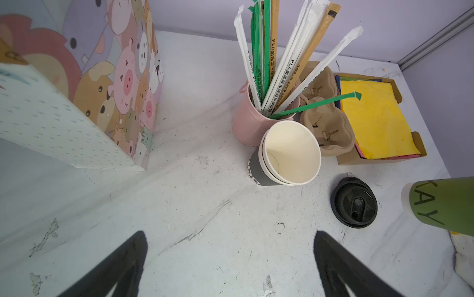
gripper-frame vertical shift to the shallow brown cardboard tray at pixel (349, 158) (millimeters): down 102
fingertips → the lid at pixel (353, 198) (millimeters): 352
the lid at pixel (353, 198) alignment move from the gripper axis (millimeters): right 246, down 155
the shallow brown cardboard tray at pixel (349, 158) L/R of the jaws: right
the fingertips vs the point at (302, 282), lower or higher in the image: higher
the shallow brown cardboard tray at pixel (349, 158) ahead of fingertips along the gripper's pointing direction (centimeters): 25.8
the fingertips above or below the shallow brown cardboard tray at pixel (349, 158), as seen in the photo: below
